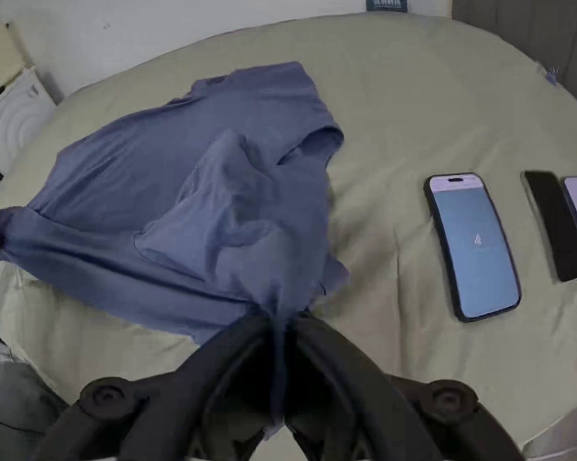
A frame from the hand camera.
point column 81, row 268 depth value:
203 millimeters
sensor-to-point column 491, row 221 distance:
186 millimeters
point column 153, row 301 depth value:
187 millimeters
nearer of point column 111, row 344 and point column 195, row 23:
point column 111, row 344
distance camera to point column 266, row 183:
212 millimeters
